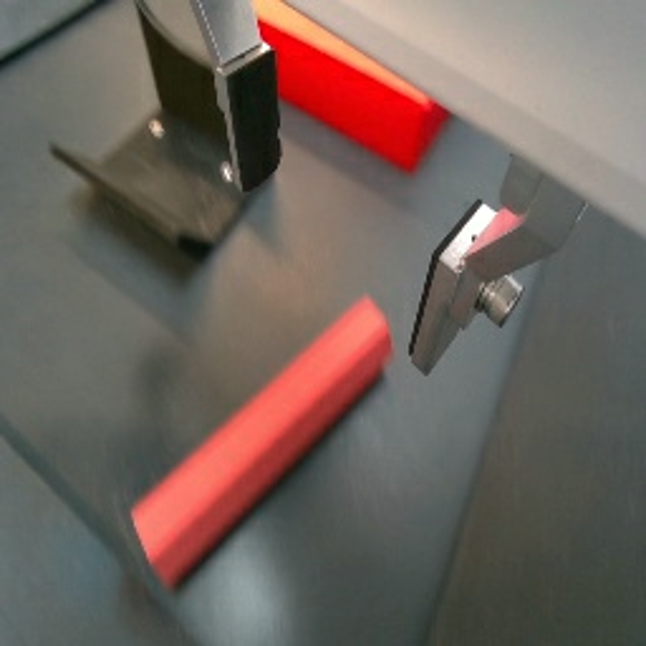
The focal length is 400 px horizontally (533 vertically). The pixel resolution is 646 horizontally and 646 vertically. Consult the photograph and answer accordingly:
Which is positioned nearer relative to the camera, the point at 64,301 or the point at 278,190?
the point at 64,301

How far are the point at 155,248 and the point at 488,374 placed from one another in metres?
0.24

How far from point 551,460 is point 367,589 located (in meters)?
0.10

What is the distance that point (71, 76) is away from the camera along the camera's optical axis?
1.237 feet

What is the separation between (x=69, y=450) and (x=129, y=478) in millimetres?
39

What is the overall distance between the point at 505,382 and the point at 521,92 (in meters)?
0.21

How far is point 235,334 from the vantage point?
257 mm

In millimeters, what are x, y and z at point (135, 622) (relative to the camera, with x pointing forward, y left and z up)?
(174, 81, -100)

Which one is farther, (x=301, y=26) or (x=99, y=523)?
(x=301, y=26)

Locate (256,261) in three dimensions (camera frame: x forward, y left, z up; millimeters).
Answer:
(284, 43, 33)

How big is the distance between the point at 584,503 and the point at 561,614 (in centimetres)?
3.8

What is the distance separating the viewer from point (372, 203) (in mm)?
311

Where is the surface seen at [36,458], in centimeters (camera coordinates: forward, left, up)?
(21.9, 15.7, -5.7)

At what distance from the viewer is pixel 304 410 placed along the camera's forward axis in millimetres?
205

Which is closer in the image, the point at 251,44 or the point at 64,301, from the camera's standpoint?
the point at 251,44

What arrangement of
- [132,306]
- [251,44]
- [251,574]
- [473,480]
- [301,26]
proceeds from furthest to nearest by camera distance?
[301,26], [132,306], [473,480], [251,574], [251,44]

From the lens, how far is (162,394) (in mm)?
237

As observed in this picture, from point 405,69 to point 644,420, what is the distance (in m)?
0.17

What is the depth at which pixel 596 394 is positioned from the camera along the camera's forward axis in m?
0.19

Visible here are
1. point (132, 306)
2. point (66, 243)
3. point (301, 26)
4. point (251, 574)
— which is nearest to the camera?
point (251, 574)

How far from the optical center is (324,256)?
0.29 metres

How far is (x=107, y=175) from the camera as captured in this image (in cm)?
26.5

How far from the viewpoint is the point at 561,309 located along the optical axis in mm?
241
